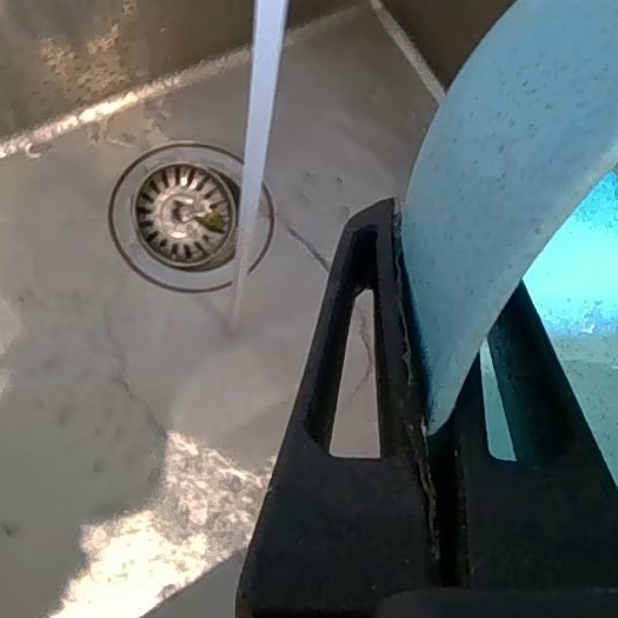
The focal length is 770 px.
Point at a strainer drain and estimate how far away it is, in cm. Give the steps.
Pixel: (177, 190)
Edge pixels: (171, 288), (178, 143)
Span in pixels = √((178 - 171)² + (288 - 143)²) = 145 px
Actual span ≈ 10.7 cm
Distance from the camera = focal length × actual span / span in pixels = 770 × 10.7 / 145 = 56.8 cm
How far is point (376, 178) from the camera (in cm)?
58.4
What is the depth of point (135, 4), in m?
0.477
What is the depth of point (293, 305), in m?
0.539
